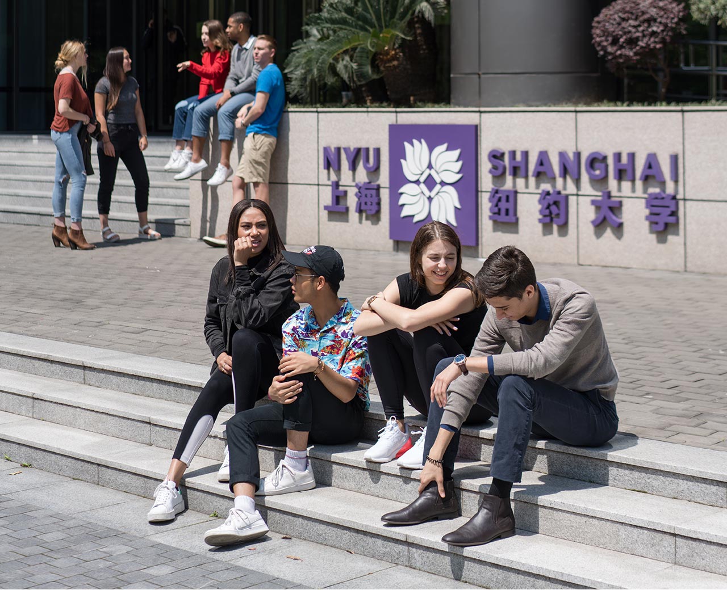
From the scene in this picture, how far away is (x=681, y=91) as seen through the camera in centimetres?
1509

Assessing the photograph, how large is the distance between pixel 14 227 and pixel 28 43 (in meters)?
8.95

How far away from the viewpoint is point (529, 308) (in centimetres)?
464

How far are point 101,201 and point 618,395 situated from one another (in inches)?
326

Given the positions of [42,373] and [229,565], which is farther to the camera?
[42,373]

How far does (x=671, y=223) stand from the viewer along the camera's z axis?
1012 centimetres

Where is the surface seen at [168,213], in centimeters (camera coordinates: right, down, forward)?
(-241, -101, 1384)

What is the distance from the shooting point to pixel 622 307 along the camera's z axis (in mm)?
8516

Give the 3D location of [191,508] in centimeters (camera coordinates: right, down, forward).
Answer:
(-85, 105, 551)

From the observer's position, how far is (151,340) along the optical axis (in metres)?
7.55

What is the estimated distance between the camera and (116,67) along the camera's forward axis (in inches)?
484

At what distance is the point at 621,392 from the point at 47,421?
11.1 ft

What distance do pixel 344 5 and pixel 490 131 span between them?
4235mm

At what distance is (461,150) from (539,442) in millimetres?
6705

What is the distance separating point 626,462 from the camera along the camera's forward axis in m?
4.61

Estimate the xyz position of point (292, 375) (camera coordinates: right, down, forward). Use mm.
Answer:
(-325, 369, 5109)

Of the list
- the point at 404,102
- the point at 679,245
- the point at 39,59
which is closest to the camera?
the point at 679,245

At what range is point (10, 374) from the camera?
730 centimetres

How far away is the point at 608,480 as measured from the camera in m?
4.70

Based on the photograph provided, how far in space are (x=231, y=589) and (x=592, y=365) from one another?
1.75 m

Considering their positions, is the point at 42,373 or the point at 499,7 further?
the point at 499,7

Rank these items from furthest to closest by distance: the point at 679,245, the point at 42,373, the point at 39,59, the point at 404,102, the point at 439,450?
the point at 39,59, the point at 404,102, the point at 679,245, the point at 42,373, the point at 439,450
